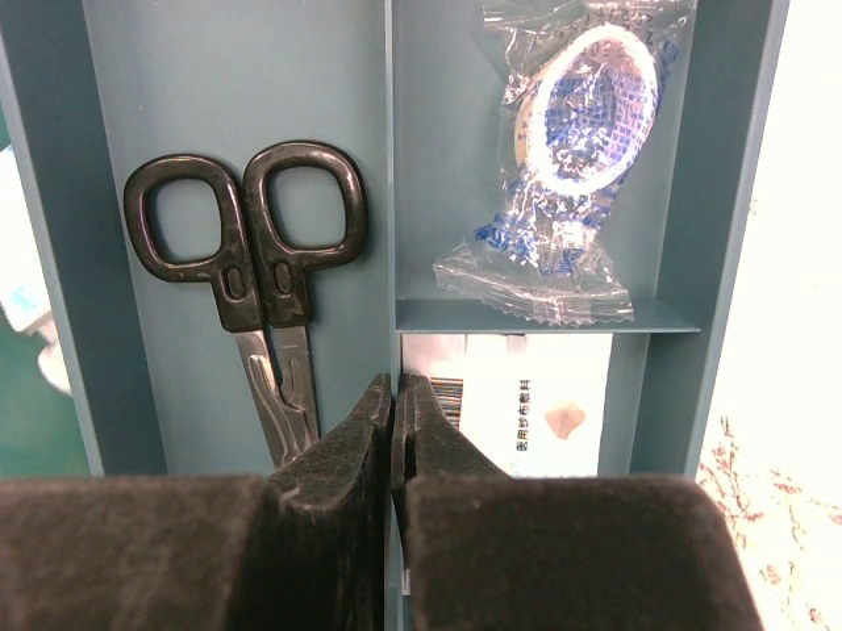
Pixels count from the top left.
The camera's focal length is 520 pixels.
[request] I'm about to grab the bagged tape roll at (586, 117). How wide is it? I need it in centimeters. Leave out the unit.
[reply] 3.0
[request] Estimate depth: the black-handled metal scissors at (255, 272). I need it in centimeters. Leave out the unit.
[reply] 13.6
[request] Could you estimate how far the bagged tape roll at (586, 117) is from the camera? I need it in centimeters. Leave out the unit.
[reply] 12.3
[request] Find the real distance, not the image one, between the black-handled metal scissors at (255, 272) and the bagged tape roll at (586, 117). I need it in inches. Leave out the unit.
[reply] 3.6
